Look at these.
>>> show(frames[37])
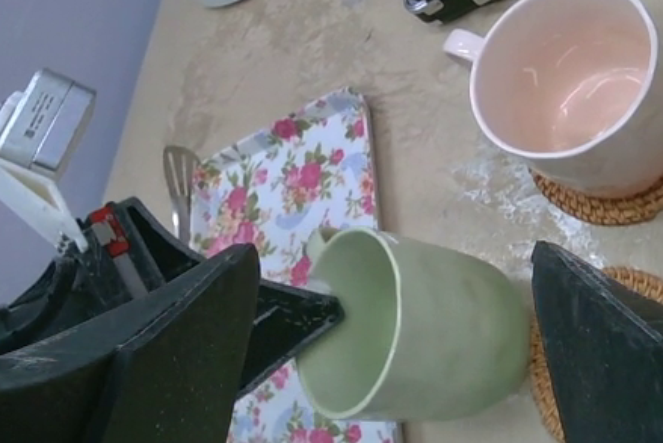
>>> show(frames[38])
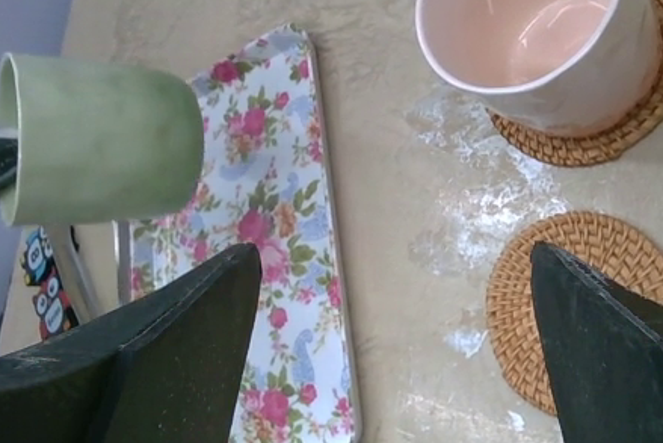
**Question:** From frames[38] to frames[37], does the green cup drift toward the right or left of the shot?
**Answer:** Right.

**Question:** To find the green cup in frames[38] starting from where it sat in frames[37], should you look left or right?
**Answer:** Left.

